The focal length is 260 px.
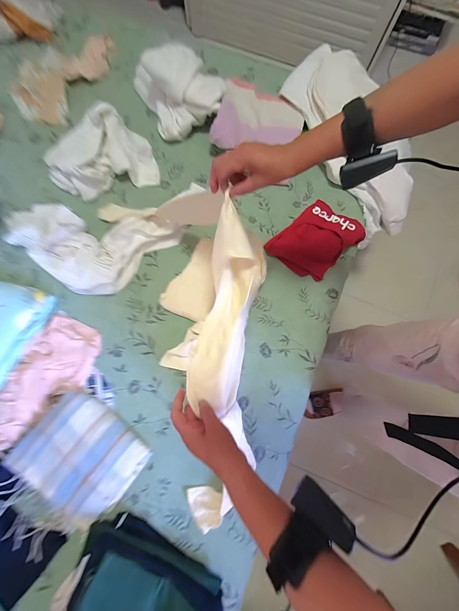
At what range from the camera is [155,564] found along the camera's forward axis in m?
0.573

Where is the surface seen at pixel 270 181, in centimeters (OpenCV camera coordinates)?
(6.2, -18.7, 39.1)

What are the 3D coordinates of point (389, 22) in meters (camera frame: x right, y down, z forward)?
(0.810, -1.430, 1.313)

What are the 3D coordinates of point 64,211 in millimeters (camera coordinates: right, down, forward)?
(-476, -272, 751)

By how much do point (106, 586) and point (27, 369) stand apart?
1.708ft

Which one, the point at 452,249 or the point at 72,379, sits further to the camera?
the point at 452,249

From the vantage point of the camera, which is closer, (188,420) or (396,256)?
(188,420)

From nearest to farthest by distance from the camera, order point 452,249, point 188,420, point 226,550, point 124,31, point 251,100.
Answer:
point 188,420
point 226,550
point 251,100
point 124,31
point 452,249

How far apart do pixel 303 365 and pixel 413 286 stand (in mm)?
832

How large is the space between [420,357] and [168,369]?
0.606 metres

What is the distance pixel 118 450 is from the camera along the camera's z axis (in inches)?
25.09

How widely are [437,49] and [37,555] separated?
110.95 inches

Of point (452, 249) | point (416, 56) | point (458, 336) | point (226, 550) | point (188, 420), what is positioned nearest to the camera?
point (188, 420)

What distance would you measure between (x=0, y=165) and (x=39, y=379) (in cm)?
69.5

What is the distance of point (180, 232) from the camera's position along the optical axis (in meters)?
0.787

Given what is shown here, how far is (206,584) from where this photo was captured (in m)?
0.575

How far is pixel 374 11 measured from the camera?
1167 millimetres

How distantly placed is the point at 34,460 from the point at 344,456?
1.163 meters

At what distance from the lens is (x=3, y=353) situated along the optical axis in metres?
0.684

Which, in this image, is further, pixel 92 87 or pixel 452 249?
pixel 452 249

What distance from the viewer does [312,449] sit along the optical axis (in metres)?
1.180

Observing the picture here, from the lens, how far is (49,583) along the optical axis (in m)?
0.610

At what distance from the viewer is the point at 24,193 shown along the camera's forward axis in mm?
805
